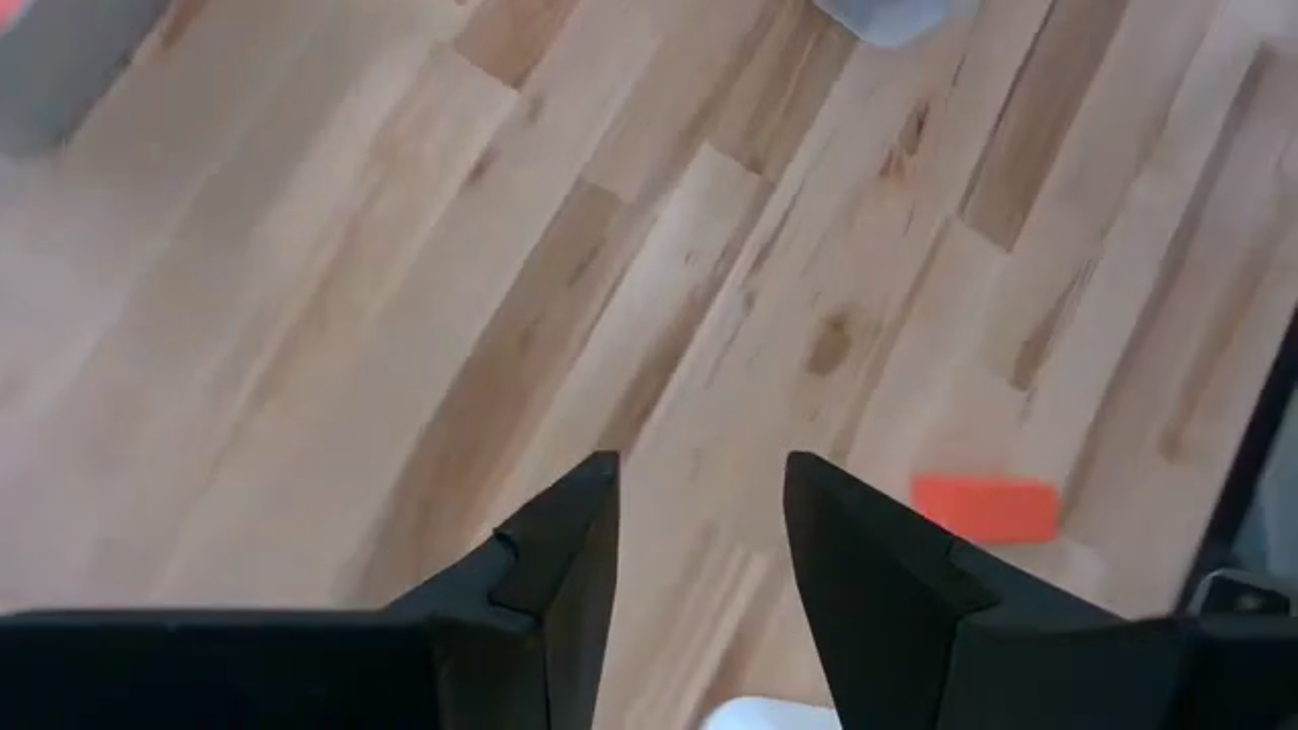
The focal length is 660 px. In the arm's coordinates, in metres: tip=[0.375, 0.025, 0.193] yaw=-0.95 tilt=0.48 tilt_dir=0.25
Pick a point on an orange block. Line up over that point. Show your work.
Orange block: pixel (998, 509)
Spot straight below the gripper: (597, 454)
Offset right in the picture ≈ 0.195 m
Offset up in the picture ≈ -0.028 m
Picture right, in the arm's axes = (cos(yaw), sin(yaw)) = (cos(-0.95), sin(-0.95)) = (0.582, -0.813)
Picture up, in the arm's axes = (-sin(yaw), cos(yaw)) = (0.813, 0.582)
Move = offset right × picture right + offset up × picture up = 0.195 × (0.582, -0.813) + (-0.028) × (0.813, 0.582) = (0.091, -0.175) m
New position = tip + move = (0.375, 0.025) + (0.091, -0.175) = (0.466, -0.150) m
Distance to move = √(0.091² + (-0.175)²) = 0.197 m
Lined up already (within 0.02 m)? 0.197 ≥ 0.02, so no
